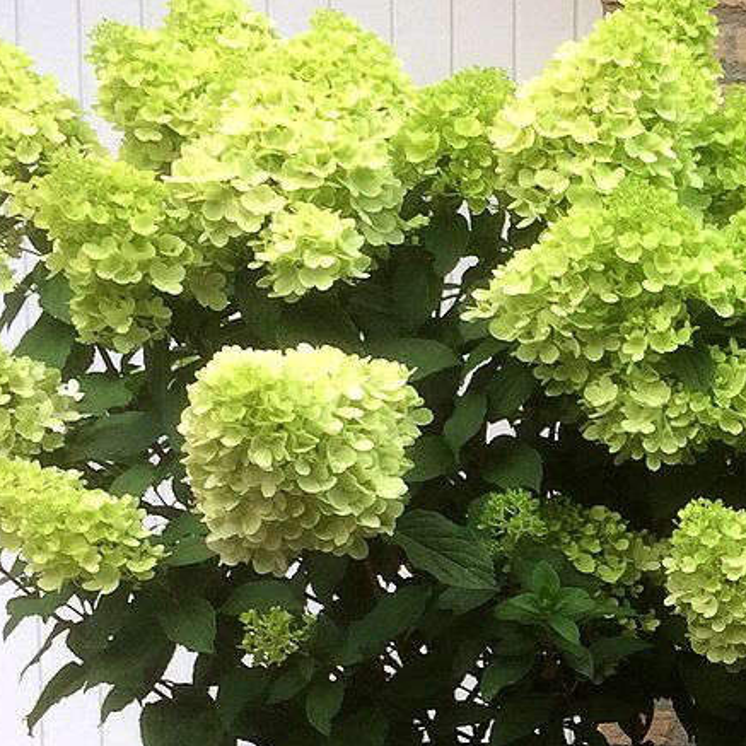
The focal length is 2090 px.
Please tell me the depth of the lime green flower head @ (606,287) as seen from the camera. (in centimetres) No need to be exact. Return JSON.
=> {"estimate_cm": 154}
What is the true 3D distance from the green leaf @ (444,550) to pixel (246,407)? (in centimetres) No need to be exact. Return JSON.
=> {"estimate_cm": 25}
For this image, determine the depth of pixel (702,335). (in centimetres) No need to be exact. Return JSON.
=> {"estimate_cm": 161}
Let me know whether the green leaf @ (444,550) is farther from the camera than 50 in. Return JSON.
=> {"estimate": true}
